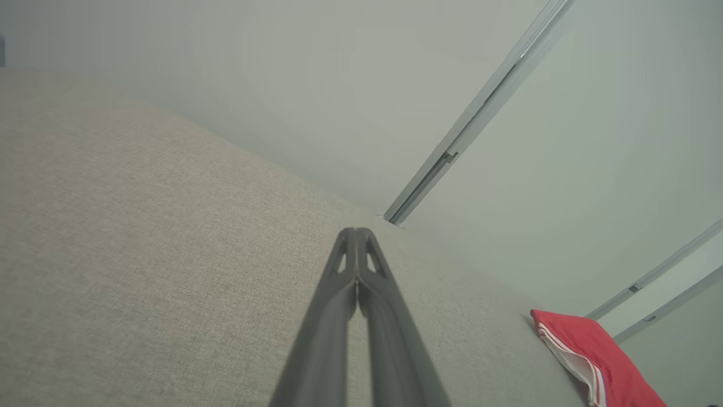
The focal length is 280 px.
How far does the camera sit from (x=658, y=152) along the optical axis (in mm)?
732

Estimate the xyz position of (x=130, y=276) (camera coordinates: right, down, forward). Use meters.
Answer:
(-0.149, 0.040, 0.174)

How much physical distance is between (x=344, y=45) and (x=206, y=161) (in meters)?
0.412

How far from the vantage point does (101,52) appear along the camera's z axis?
53.2cm

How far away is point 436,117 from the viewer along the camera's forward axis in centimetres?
66.6

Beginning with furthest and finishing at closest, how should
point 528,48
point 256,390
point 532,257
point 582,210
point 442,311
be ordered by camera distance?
point 532,257 → point 582,210 → point 528,48 → point 442,311 → point 256,390

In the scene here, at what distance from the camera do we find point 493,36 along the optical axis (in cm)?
58.0

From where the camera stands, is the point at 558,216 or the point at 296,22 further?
the point at 558,216

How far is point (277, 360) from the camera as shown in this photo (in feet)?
0.605

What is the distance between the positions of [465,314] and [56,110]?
0.505m

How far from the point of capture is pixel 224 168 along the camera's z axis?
1.075ft

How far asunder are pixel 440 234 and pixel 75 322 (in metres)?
0.827

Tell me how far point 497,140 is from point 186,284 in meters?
0.743

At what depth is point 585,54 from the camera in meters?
0.607

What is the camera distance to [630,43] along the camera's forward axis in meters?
0.596

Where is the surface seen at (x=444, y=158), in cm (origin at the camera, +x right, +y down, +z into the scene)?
(22.5, -14.9, 74.0)

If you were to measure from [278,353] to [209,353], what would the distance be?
4.4 cm

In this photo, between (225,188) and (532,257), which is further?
(532,257)

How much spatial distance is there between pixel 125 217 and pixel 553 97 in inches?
33.08

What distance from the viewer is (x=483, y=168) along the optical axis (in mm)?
749

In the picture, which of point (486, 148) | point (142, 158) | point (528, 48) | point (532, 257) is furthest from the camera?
point (532, 257)

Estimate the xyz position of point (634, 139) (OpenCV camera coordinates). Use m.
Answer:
(0.741, -0.200, 0.716)

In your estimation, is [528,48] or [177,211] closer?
[177,211]
